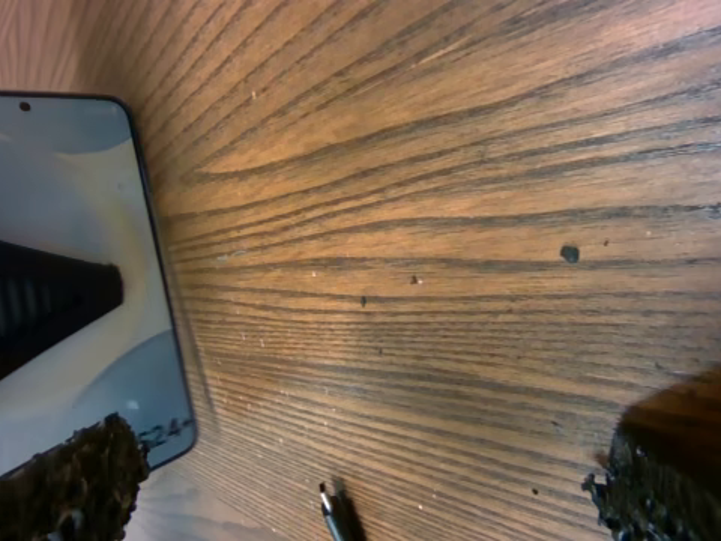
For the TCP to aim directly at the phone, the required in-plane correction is 0.132 m left and 0.028 m up.
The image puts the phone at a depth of 0.179 m.
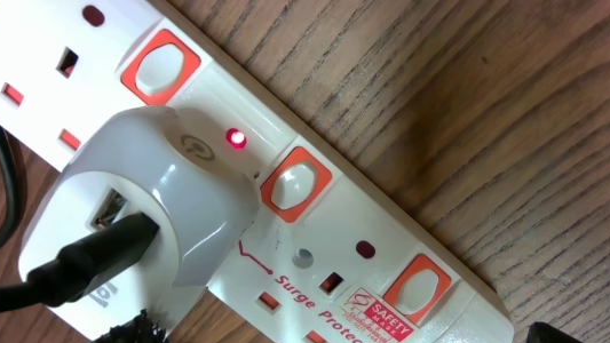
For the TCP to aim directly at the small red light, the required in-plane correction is 0.034 m left and 0.042 m up.
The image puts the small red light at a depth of 0.115 m.
